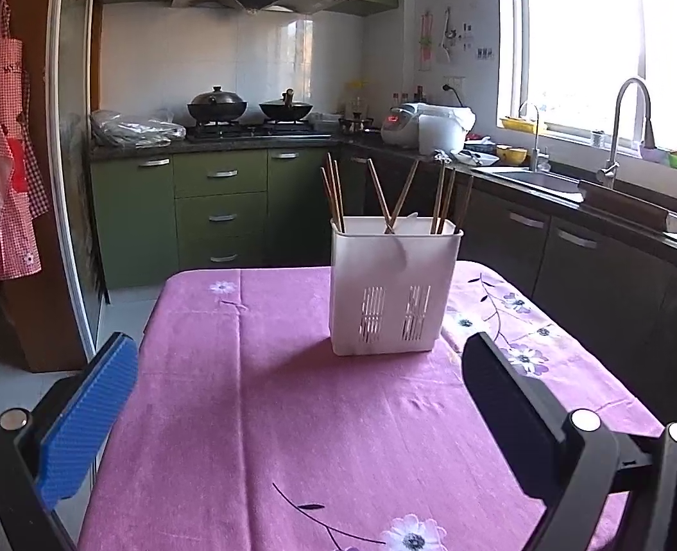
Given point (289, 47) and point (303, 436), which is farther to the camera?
point (289, 47)

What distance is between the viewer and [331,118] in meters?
2.338

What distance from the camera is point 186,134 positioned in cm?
188.7

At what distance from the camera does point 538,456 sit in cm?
7.3

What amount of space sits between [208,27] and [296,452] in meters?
2.367

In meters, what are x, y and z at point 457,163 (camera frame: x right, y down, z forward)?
(0.463, -0.415, 1.419)

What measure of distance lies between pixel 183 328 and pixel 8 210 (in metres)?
0.910

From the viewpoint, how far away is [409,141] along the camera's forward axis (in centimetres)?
170.8

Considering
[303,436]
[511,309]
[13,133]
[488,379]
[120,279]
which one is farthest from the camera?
[120,279]

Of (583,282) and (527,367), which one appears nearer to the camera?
(527,367)

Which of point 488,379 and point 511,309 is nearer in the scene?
point 488,379

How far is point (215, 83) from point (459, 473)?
2.336 m

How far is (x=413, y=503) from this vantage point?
290mm

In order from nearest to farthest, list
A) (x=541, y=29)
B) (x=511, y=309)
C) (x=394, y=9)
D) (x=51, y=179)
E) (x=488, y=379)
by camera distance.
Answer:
1. (x=488, y=379)
2. (x=511, y=309)
3. (x=51, y=179)
4. (x=541, y=29)
5. (x=394, y=9)

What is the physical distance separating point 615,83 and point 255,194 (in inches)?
71.16

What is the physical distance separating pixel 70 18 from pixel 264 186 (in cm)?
124.3

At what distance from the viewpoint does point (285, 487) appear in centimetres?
30.0

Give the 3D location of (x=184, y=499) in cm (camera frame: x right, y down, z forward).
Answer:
(-12.0, 19.0, 27.1)

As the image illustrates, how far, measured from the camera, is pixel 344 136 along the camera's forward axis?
2.089 meters

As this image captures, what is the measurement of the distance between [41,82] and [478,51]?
1.948 metres

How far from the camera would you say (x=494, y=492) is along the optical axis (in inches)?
11.63

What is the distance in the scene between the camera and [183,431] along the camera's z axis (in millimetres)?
340

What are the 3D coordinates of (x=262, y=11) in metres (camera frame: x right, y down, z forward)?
(-0.446, -1.623, 2.019)
